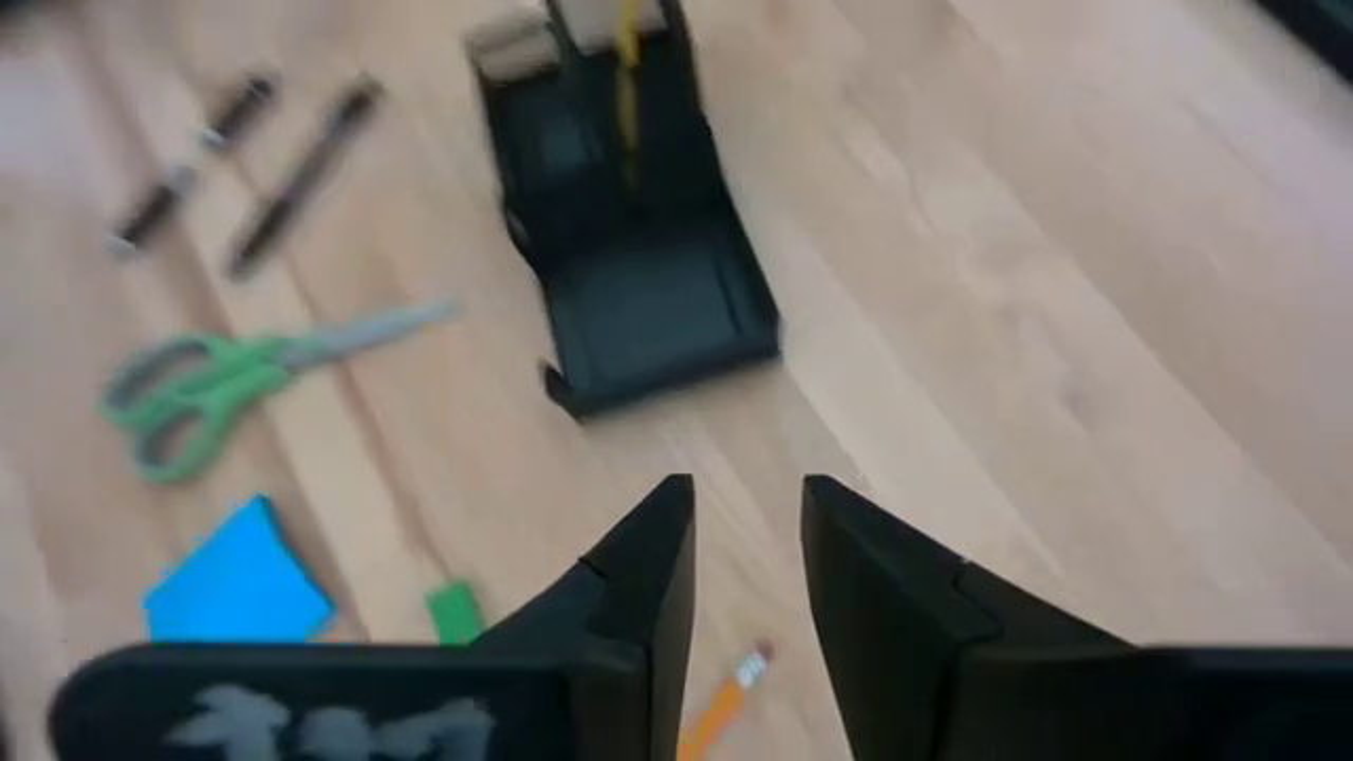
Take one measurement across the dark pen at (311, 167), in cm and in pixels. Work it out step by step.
Real size: about 13.7 cm
Endpoints: (235, 277), (372, 81)
Size in pixels = sqrt((372 - 235)^2 + (277 - 81)^2) = 239 px
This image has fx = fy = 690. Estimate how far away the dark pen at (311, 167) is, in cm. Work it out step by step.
Distance = focal length * real size / size in pixels = 690 * 13.7 / 239 = 39.6 cm
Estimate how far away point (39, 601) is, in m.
0.348
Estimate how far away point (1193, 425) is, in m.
0.297
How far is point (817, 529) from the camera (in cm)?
9.4
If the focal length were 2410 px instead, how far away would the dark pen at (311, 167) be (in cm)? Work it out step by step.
Distance = focal length * real size / size in pixels = 2410 * 13.7 / 239 = 138.1 cm
